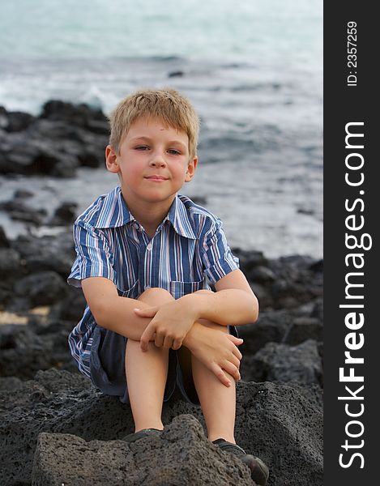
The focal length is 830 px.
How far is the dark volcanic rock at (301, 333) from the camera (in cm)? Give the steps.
Edges: (284, 338), (322, 338)
True size: about 31.7 cm
Size in the image = 322 - 284 = 38 px
Depth = focal length * true size / size in the image = 830 * 31.7 / 38 = 692.4 cm
